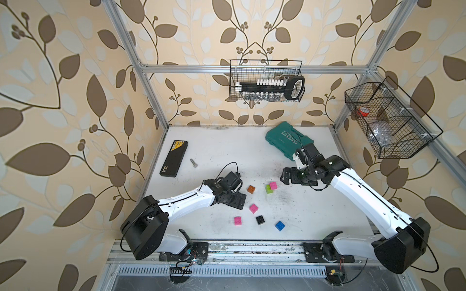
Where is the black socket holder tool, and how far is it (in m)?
(293, 88), 0.856 m
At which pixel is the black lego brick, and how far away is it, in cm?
(260, 219), 82.5 cm
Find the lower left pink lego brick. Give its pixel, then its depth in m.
(238, 220), 0.823 m
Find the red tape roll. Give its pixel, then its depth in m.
(363, 111), 0.816 m
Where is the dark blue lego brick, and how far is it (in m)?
(279, 226), 0.813 m
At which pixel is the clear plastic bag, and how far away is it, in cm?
(382, 134), 71.0 cm
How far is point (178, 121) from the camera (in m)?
1.247
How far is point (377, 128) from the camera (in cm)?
70.9
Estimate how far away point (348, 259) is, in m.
0.736
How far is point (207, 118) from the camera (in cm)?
121.0
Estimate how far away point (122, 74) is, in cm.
84.4
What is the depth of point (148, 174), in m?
1.055
